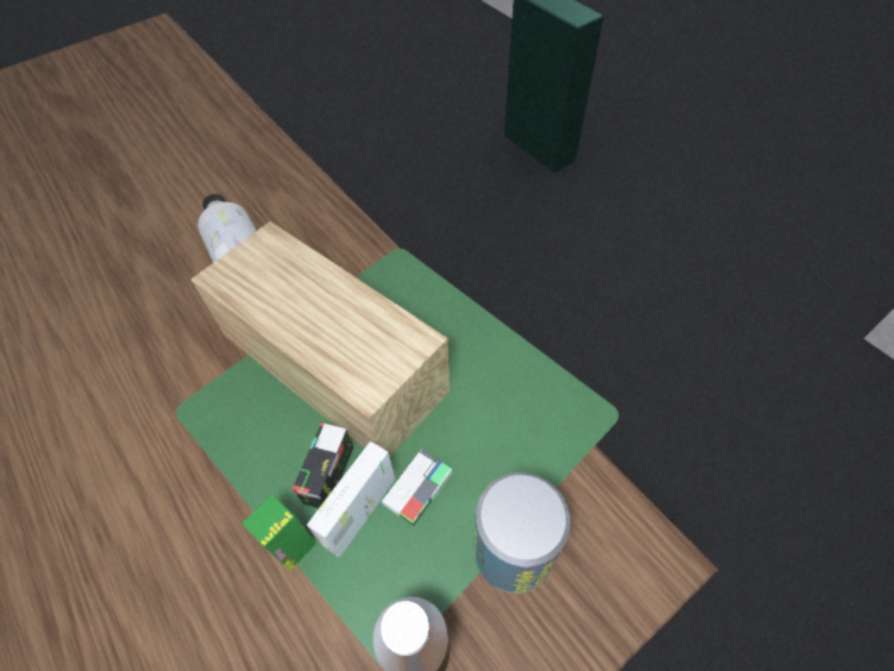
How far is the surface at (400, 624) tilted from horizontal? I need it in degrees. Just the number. 0
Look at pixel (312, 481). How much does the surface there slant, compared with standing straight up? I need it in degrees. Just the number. 90
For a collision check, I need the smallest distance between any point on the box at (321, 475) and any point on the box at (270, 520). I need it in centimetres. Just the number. 2
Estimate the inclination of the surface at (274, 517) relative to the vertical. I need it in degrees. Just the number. 90
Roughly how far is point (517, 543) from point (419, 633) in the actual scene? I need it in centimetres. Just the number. 11
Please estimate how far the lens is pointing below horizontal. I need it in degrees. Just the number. 55
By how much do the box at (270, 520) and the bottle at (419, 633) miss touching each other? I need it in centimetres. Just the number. 11
